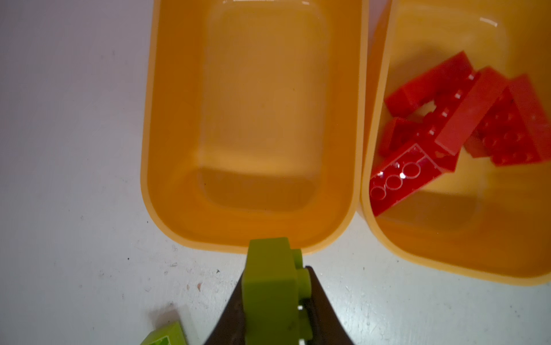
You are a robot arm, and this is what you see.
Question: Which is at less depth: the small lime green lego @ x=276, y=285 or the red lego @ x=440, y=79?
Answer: The small lime green lego

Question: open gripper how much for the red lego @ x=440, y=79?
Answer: 2.2 centimeters

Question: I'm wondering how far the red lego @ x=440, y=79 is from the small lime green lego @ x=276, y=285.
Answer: 21.4 centimeters

